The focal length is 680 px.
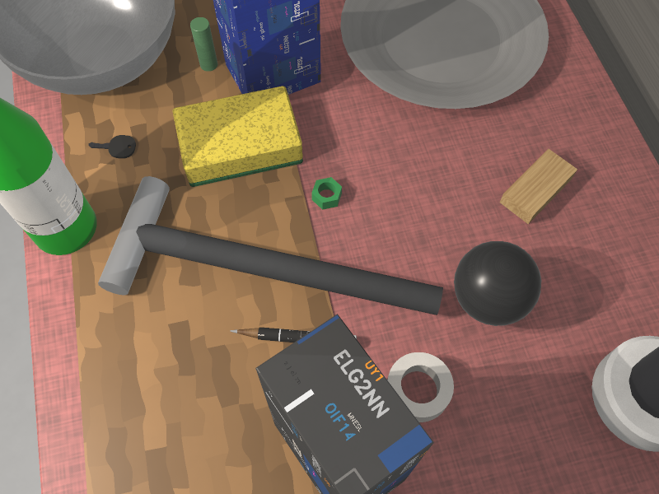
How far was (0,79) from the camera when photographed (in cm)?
189.0

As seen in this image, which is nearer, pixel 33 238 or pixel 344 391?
pixel 344 391

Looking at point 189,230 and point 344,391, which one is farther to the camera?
point 189,230

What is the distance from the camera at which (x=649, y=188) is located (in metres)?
0.66

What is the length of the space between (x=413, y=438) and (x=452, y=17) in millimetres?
522

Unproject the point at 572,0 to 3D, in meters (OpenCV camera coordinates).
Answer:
(0.307, -0.311, 0.856)

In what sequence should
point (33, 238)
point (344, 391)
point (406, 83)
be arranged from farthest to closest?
point (406, 83), point (33, 238), point (344, 391)

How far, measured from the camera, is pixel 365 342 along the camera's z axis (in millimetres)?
591

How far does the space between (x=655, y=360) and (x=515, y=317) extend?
0.351 ft

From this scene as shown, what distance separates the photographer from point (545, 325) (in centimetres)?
59.8

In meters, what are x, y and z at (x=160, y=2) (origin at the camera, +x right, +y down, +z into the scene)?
(-0.179, -0.260, 0.720)

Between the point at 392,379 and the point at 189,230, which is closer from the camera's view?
the point at 392,379

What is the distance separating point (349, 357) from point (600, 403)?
0.26m

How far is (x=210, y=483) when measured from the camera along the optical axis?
21.17 inches

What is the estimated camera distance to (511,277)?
541 mm

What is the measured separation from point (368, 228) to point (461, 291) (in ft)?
0.39

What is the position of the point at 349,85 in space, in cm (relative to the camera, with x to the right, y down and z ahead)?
(2.1, -17.1, 71.6)

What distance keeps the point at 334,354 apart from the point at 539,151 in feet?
1.23

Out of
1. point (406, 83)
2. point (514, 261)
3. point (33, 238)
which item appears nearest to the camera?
point (514, 261)

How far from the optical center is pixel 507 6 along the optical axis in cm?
75.1

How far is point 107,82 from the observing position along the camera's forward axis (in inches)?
25.53

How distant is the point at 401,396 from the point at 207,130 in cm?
30.6

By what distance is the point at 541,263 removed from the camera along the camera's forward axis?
2.051 feet
